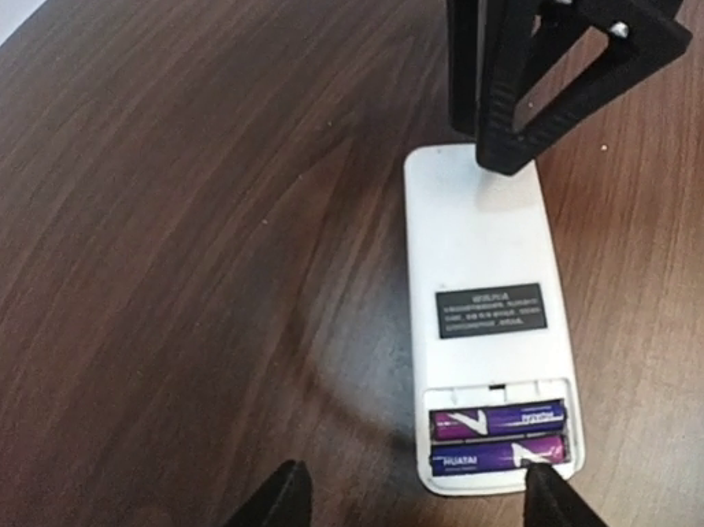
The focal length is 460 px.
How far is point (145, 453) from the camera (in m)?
0.15
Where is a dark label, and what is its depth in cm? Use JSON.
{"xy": [469, 314], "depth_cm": 15.3}
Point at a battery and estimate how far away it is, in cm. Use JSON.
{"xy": [507, 455], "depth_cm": 13.5}
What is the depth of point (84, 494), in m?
0.14
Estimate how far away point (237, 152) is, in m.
0.21
